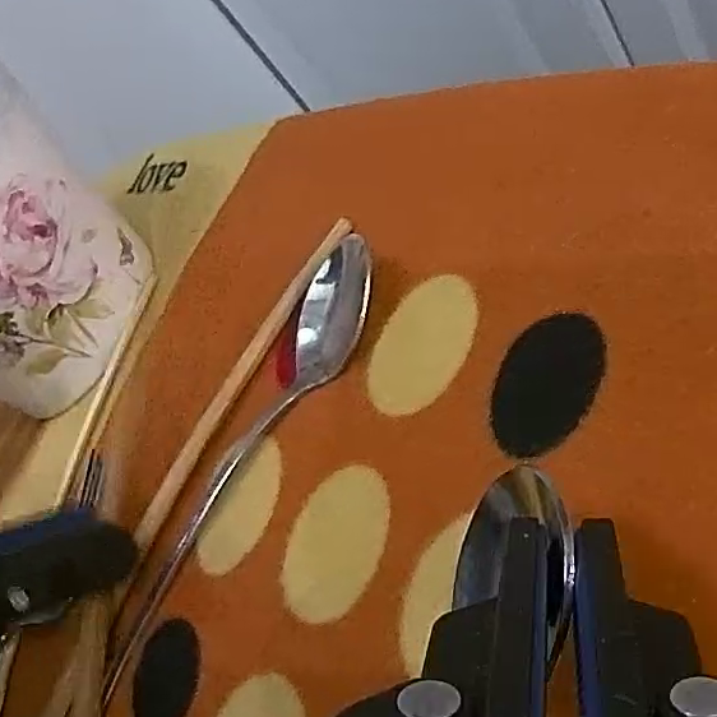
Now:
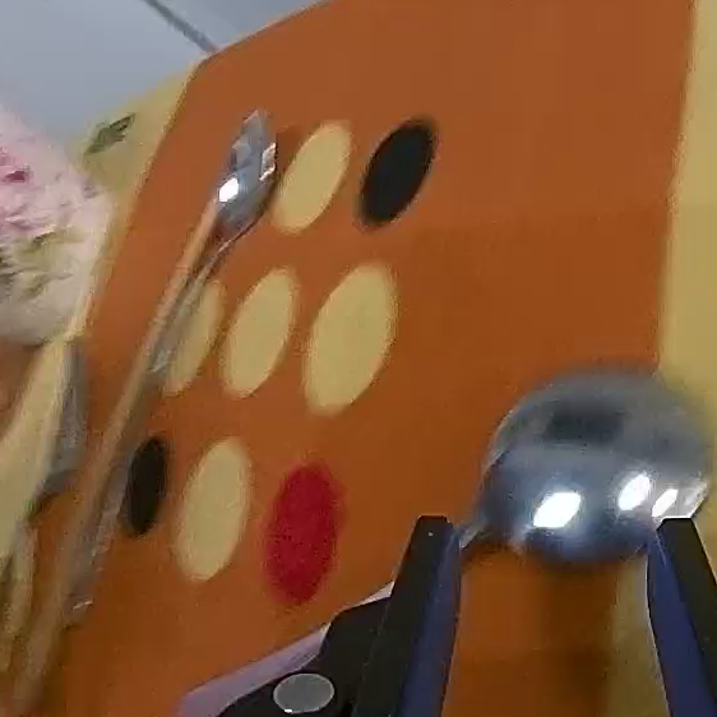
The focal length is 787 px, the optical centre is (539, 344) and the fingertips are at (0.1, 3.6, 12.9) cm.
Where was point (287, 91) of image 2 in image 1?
[392, 206]
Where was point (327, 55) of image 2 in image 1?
[449, 172]
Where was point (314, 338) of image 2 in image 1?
[413, 588]
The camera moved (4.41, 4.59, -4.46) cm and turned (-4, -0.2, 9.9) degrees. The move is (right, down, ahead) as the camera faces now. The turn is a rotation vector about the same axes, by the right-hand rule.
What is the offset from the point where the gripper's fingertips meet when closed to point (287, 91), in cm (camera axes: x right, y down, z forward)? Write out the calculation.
In image 1: (392, 206)
Lens distortion: too large to triangulate
Depth by eye ≈ 28.3 cm
Right of the camera ≈ -9.8 cm
Down from the camera ≈ -9.8 cm
From the fingertips = (right, down, depth) - fingertips = (-9.8, -9.8, 28.3) - (0.1, 3.6, 12.9) = (-9.9, -13.4, 15.4) cm
Between the fingers? no
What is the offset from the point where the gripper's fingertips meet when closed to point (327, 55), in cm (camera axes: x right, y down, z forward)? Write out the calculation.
In image 1: (449, 172)
Lens distortion: too large to triangulate
Depth by eye ≈ 27.9 cm
Right of the camera ≈ -8.1 cm
Down from the camera ≈ -11.1 cm
From the fingertips = (right, down, depth) - fingertips = (-8.1, -11.1, 27.9) - (0.1, 3.6, 12.9) = (-8.2, -14.7, 15.0) cm
Between the fingers? no
